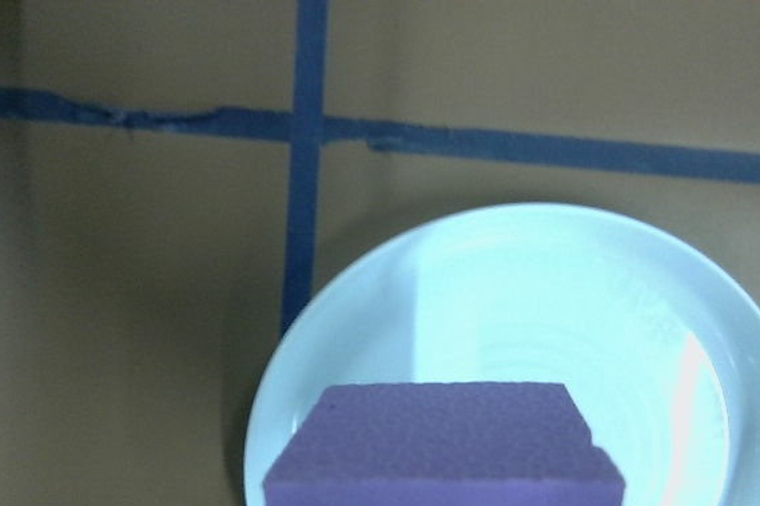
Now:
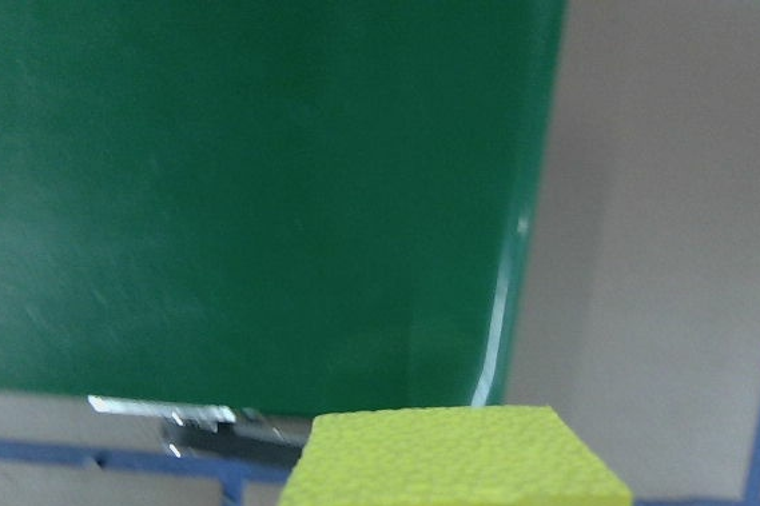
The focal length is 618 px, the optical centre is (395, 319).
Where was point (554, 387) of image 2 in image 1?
out of view
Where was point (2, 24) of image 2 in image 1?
out of view
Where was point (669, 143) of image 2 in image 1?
out of view
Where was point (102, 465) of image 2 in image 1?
out of view
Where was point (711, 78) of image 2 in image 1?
out of view
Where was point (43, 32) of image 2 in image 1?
out of view
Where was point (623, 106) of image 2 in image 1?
out of view
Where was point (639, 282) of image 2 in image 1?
out of view
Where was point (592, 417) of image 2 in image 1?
out of view
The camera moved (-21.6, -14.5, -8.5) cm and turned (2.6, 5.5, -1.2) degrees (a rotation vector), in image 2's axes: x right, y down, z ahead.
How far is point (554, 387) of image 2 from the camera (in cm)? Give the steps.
Same point in image 1: out of view, so can't triangulate
Depth ~ 27.4 cm
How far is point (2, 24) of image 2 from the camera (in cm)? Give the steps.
Same point in image 1: out of view, so can't triangulate
Depth ~ 17.5 cm
